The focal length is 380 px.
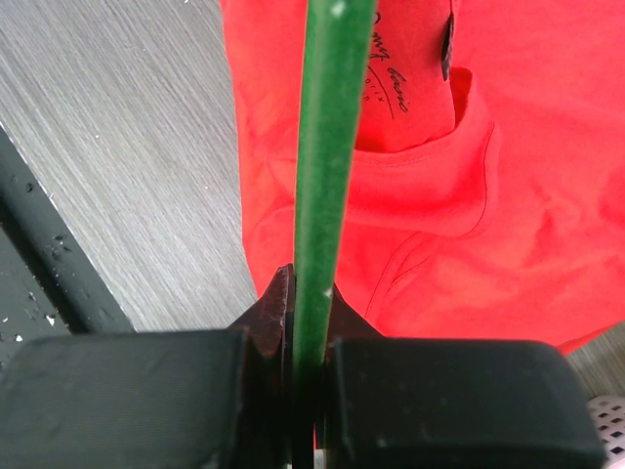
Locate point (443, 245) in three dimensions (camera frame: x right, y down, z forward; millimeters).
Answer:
(98, 9, 289)

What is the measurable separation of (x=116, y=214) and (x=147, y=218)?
0.081ft

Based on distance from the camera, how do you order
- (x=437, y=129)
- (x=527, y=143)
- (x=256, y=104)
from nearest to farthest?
(x=437, y=129), (x=256, y=104), (x=527, y=143)

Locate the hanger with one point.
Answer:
(327, 147)

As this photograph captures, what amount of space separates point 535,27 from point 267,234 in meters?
0.259

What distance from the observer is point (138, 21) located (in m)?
0.292

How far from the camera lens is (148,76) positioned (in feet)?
0.961

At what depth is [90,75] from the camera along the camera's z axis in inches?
11.52

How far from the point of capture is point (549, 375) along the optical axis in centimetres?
3.3

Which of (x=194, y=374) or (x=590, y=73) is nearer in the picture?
(x=194, y=374)

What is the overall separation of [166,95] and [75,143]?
0.080 m

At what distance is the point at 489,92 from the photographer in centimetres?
28.9

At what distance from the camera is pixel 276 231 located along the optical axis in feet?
0.930

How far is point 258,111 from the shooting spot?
0.884 ft

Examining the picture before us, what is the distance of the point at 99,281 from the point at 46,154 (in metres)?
0.107

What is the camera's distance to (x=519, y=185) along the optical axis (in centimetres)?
29.3

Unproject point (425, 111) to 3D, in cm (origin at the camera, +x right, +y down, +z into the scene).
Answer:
(6.9, -7.5, 23.5)

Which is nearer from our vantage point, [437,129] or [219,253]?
[437,129]
